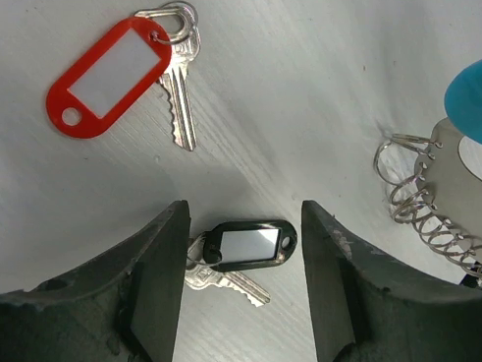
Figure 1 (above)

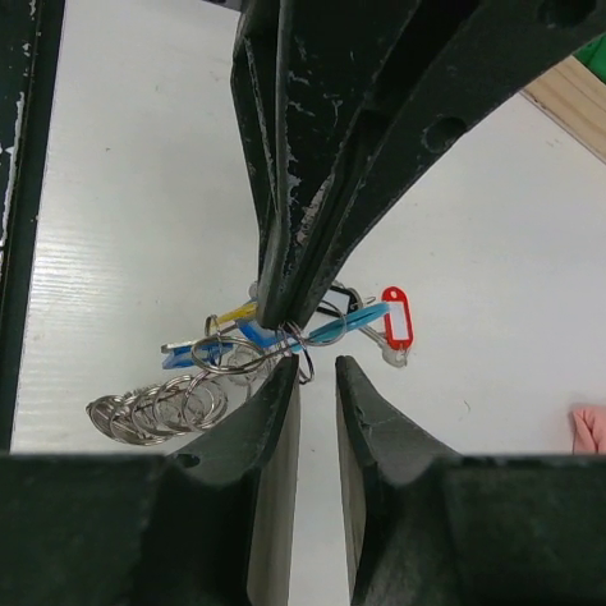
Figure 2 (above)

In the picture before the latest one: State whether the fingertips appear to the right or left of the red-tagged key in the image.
right

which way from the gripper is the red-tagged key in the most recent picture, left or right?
right

